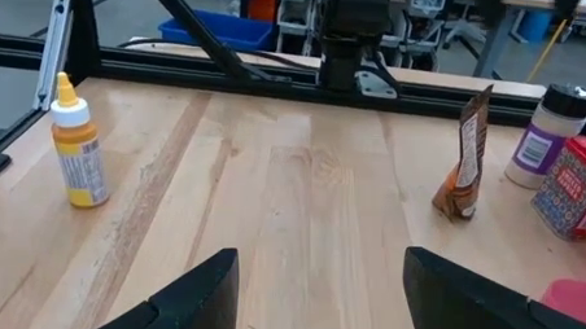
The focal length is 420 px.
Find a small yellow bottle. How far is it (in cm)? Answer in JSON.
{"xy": [74, 130], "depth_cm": 33.3}
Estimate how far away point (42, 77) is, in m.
0.517
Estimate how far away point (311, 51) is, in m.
2.043
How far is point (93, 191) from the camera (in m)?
0.370
